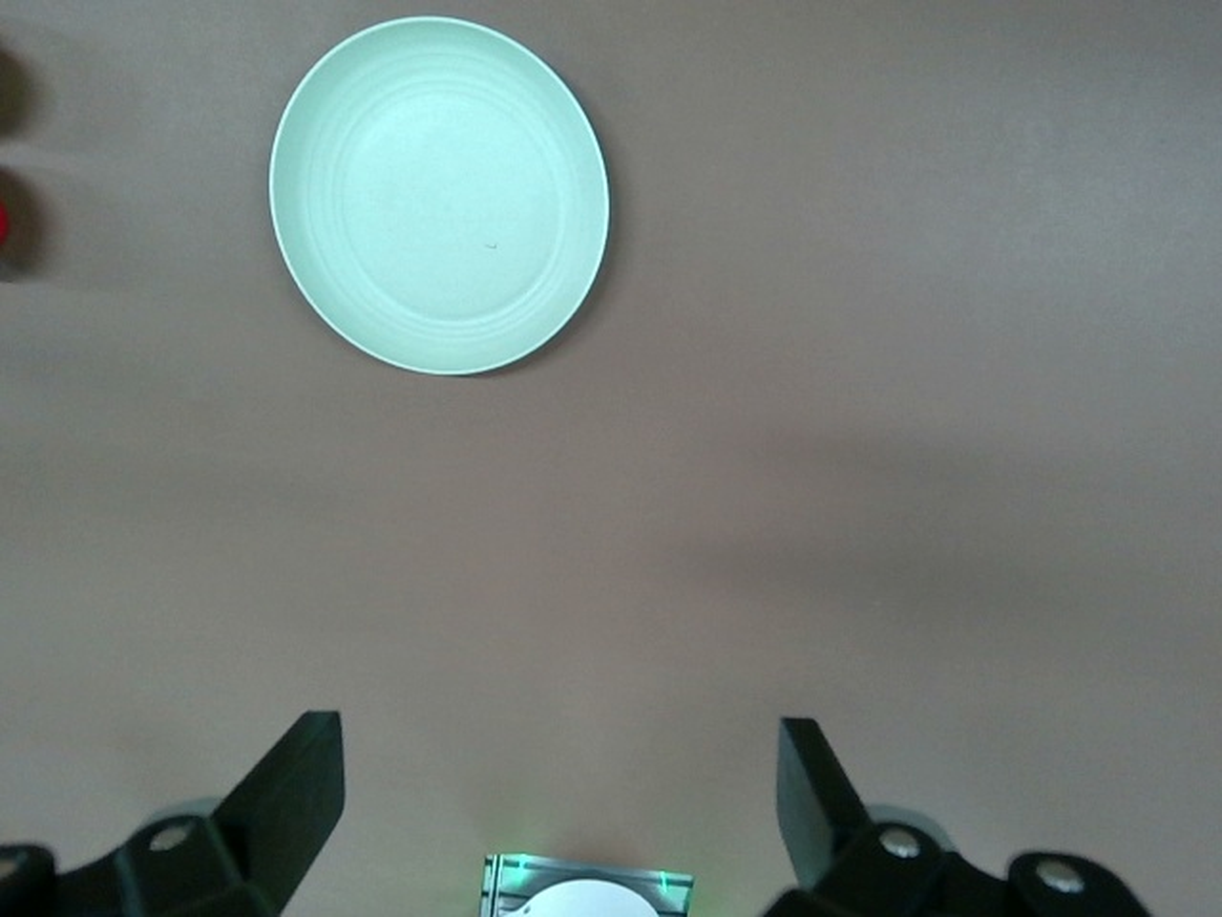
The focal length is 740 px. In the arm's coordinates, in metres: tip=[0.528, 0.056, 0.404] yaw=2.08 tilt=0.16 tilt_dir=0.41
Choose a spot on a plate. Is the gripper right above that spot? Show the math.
Plate: at (440, 182)
Going straight down, the gripper lands at: (603, 398)
Offset right in the picture ≈ -0.108 m
Offset up in the picture ≈ 0.152 m
Picture right, in the arm's axes = (cos(yaw), sin(yaw)) = (cos(2.08), sin(2.08)) = (-0.487, 0.873)
Picture up, in the arm's axes = (-sin(yaw), cos(yaw)) = (-0.873, -0.487)
Move = offset right * picture right + offset up * picture up = -0.108 * (-0.487, 0.873) + 0.152 * (-0.873, -0.487) = (-0.080, -0.168) m
Goal = tip + move = (0.528, 0.056) + (-0.080, -0.168) = (0.448, -0.112) m
Distance to move = sqrt((-0.080)^2 + (-0.168)^2) = 0.186 m
Lined up (within 0.02 m)? 0.186 >= 0.02, so no
